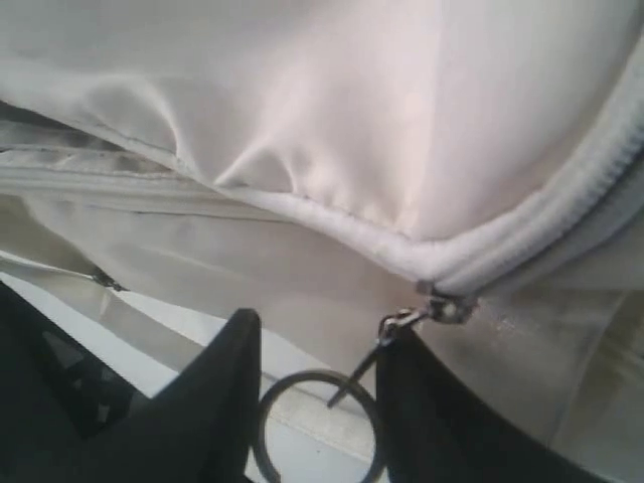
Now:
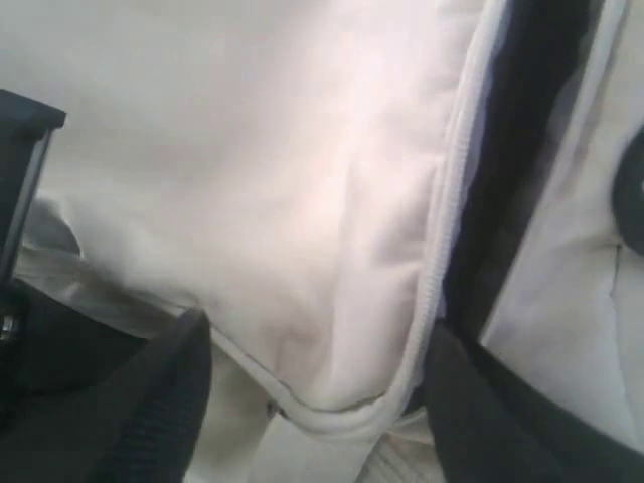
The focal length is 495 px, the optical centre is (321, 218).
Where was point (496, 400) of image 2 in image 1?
on the gripper
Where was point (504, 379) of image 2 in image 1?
on the gripper
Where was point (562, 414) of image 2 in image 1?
on the gripper
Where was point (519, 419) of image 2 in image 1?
on the gripper
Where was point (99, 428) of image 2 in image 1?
on the gripper
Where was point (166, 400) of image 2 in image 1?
on the gripper
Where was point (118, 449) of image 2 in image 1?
on the gripper
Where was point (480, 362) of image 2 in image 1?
on the gripper
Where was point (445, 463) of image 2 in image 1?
on the gripper
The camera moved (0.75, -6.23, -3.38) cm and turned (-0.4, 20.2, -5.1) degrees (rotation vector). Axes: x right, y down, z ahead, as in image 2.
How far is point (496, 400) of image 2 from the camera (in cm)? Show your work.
In image 1: it moves with the camera, so can't triangulate
Estimated depth ≈ 8.2 cm
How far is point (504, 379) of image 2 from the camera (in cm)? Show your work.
In image 1: it moves with the camera, so can't triangulate
Estimated depth ≈ 8.9 cm
